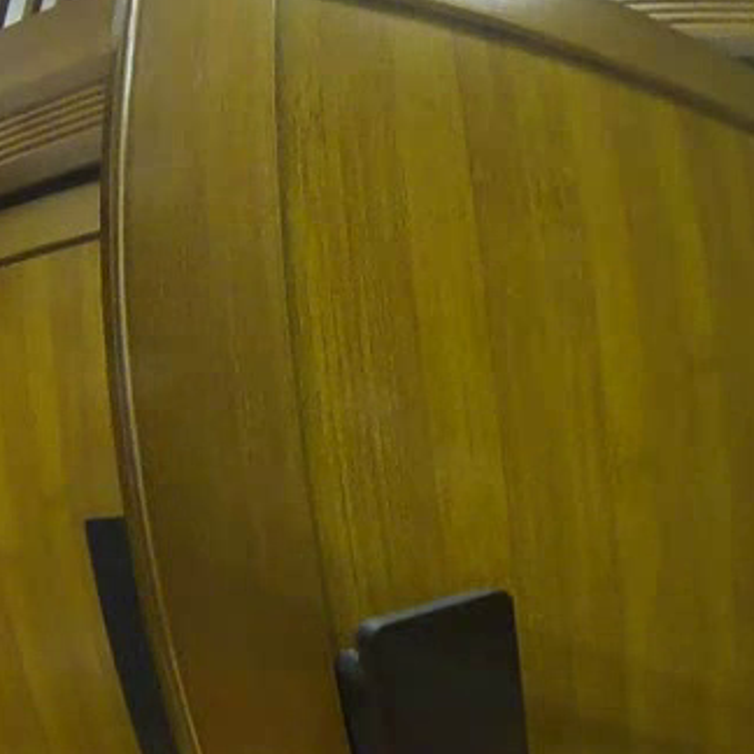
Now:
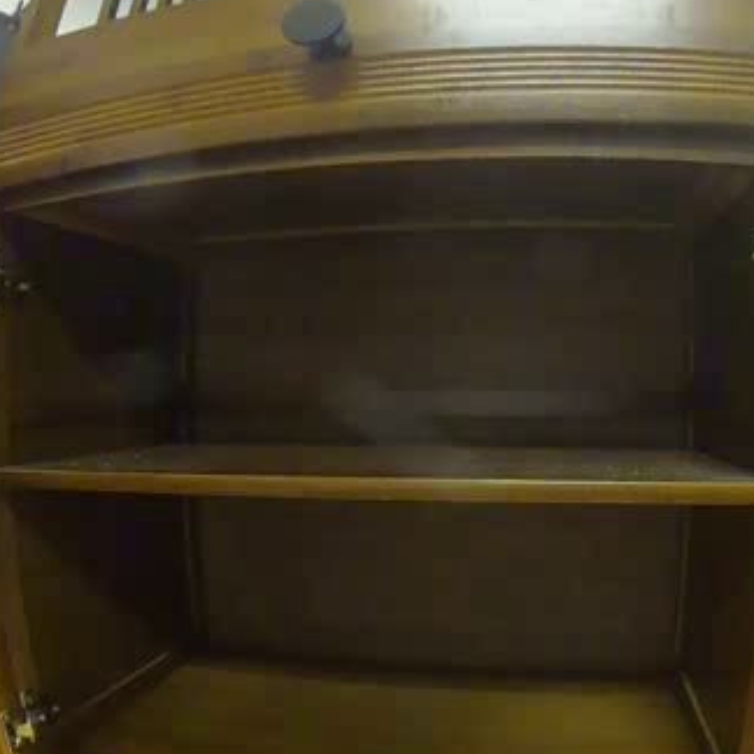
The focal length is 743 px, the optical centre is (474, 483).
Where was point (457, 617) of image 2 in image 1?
hidden
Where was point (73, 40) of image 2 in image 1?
out of view
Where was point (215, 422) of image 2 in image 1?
hidden
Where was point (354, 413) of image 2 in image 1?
hidden
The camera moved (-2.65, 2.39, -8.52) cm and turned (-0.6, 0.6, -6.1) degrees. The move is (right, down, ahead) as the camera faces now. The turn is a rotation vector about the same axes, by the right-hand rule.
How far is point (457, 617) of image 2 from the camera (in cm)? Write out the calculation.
Same point in image 1: hidden, so can't triangulate
Estimated depth ≈ 77.3 cm
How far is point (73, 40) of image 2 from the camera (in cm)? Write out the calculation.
Same point in image 1: out of view, so can't triangulate
Estimated depth ≈ 39.5 cm
